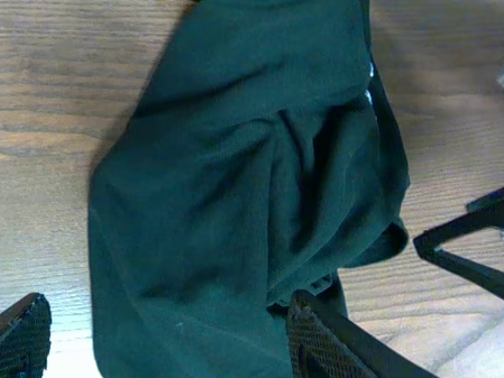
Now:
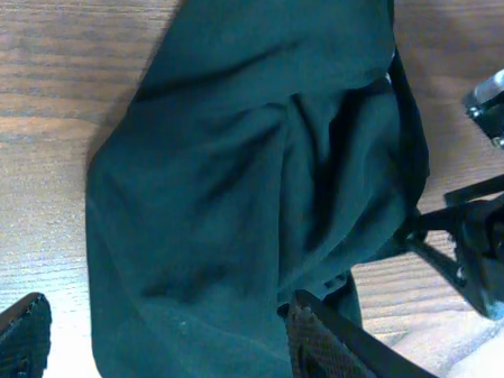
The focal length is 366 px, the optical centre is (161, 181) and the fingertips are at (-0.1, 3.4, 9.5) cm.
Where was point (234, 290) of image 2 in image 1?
[227, 291]
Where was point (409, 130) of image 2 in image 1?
[388, 143]
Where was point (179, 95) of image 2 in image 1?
[174, 112]
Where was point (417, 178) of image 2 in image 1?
[396, 188]
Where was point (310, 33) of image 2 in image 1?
[295, 54]
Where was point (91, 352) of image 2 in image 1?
[92, 353]
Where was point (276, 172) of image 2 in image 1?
[265, 181]
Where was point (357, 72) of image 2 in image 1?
[339, 90]
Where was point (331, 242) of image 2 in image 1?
[316, 245]
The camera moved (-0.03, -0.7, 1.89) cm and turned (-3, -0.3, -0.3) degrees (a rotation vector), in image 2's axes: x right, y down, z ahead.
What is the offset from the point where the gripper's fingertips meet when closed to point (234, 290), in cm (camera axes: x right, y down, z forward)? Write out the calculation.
Same point in image 1: (227, 291)
Lens distortion: small
Without the rotation = (227, 291) rotated by (3, 0.3, 0.3) degrees = (228, 271)
Parallax in y = 271 - 290 = -19 px
Pixels from centre = 271 - 181 = 90 px
Depth = (focal length · move down - pixels from centre · move ahead) / parallax = (366 · (-0.7) - 90 · 1.89) / (-19) = (-256.2 - 170.1) / (-19) = -426.3 / (-19) = 22.4 cm
Right of the camera = (x - centre x) · depth / focal length = (234 - 161) · 22.4 / 366 = 4.5 cm
Down from the camera = (y - centre y) · depth / focal length = (290 - 181) · 22.4 / 366 = 6.7 cm
From the fingertips = (right, down, depth) - fingertips = (4.5, 6.7, 22.4) - (-0.1, 3.4, 9.5) = (4.6, 3.3, 12.9) cm
Between the fingers? no
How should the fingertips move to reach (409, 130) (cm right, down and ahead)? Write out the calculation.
Same point in image 1: (388, 143)
Lens distortion: small
Without the rotation = (388, 143) rotated by (3, 0.3, 0.3) degrees = (392, 125)
Parallax in x = 392 - 409 = -17 px
Pixels from centre = 392 - 161 = 231 px
Depth = (focal length · move right - pixels from centre · move ahead) / parallax = (366 · (-0.03) - 231 · 1.89) / (-17) = (-10.98 - 436.59) / (-17) = -447.57 / (-17) = 26.3 cm
Right of the camera ≈ 18.0 cm
Down from the camera ≈ -3.7 cm
From the fingertips = (right, down, depth) - fingertips = (18.0, -3.7, 26.3) - (-0.1, 3.4, 9.5) = (18.1, -7.1, 16.8) cm
Between the fingers? no
